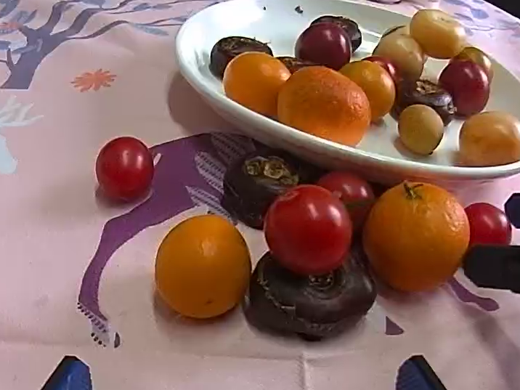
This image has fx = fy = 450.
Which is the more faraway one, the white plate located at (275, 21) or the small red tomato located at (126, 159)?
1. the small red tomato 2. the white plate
2.
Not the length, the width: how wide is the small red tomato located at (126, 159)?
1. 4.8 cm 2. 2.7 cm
2.
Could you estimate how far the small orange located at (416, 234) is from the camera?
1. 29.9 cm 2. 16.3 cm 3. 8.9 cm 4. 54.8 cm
2.
